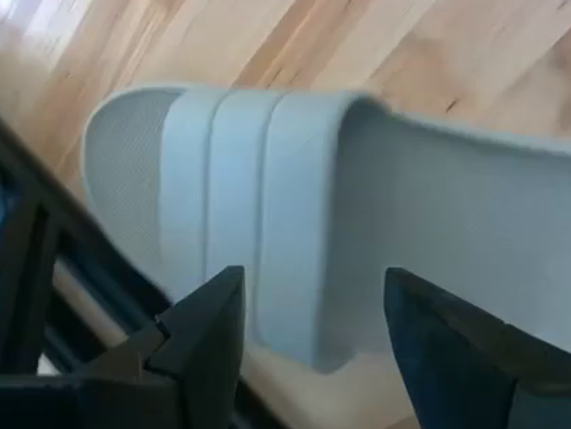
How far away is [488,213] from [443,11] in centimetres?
8.2

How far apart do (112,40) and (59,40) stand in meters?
0.035

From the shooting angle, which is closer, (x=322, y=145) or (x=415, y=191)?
(x=322, y=145)

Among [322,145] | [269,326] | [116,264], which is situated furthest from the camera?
[116,264]

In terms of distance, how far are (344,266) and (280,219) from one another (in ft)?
0.148

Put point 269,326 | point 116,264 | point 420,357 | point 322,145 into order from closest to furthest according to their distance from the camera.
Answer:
1. point 420,357
2. point 322,145
3. point 269,326
4. point 116,264

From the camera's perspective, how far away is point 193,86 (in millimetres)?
202

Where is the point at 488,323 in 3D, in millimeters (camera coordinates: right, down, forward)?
(35, 18, 76)

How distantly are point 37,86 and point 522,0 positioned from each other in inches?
9.55

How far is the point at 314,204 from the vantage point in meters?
0.150

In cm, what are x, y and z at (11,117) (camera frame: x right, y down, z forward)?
(-16.1, -5.7, 25.3)

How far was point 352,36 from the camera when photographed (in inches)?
7.24

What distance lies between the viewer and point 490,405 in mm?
65

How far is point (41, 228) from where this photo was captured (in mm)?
224

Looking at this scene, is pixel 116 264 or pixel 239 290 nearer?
pixel 239 290

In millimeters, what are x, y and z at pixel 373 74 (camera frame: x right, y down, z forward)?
(37, -59, 184)

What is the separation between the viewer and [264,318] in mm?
171

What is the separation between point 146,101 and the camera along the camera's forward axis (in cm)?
21.1

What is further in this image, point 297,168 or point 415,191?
point 415,191

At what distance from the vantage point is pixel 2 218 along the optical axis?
0.715 feet

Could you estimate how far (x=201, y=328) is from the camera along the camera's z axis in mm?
72

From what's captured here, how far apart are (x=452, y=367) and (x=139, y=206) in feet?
0.592

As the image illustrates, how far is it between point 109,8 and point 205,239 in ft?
0.444
